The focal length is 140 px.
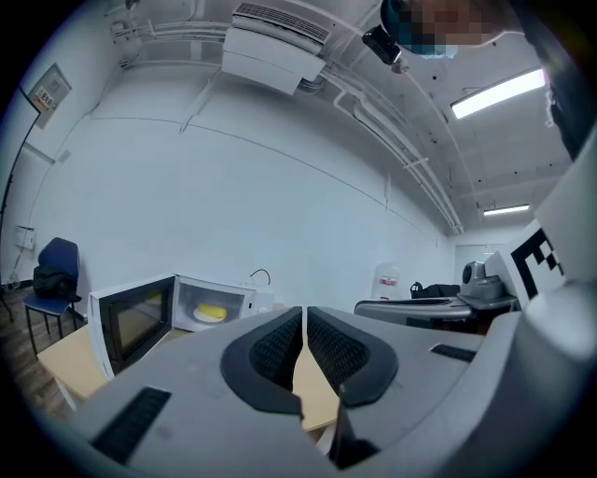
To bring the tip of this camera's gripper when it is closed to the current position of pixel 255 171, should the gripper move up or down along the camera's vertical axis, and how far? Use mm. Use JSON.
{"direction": "up", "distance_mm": 615}

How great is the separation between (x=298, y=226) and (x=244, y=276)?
1.998ft

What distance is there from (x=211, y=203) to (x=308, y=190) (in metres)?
0.844

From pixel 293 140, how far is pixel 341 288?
63.44 inches

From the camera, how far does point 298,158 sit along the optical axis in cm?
127.7

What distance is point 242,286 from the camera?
0.533 metres

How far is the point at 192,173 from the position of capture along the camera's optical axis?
2.876 ft

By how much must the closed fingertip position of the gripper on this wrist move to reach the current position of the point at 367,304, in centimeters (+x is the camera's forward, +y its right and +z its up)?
(1.7, 6.0, -1.5)

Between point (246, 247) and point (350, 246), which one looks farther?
point (350, 246)

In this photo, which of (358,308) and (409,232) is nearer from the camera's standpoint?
(358,308)

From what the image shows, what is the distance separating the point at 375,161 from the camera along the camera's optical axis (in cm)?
179.4

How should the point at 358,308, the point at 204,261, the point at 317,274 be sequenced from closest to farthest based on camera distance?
1. the point at 358,308
2. the point at 204,261
3. the point at 317,274

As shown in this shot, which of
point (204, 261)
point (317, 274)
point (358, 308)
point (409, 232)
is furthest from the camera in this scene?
point (409, 232)

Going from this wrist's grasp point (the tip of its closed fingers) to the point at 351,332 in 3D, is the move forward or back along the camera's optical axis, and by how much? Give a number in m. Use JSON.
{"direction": "back", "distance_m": 0.046}

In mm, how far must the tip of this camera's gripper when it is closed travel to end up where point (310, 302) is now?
1241

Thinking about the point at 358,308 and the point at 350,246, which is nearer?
the point at 358,308

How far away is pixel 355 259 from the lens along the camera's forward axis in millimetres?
1477

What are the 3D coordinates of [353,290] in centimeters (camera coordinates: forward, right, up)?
(144.3, 57.9, -58.5)

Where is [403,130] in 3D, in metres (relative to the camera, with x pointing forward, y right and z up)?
(1.179, 1.198, 1.254)

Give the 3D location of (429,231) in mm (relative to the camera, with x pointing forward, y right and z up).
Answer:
(2556, 2952, 154)

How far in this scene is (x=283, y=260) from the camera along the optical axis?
114.0 centimetres

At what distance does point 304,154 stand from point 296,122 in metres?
0.434

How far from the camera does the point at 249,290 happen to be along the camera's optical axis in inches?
20.71

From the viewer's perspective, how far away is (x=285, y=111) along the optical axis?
4.145 ft

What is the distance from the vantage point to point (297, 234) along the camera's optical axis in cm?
121.1

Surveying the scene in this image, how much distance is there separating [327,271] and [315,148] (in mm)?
1292

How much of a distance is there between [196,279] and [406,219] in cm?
273.9
